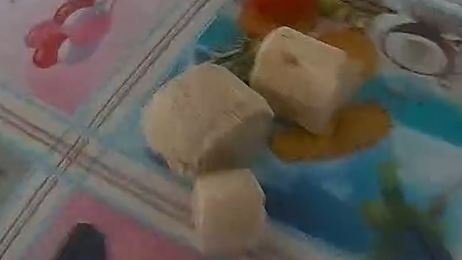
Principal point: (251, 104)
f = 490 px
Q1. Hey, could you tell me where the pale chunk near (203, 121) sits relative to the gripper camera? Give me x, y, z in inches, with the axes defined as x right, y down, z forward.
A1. (-0.5, 0.2, 5.7)

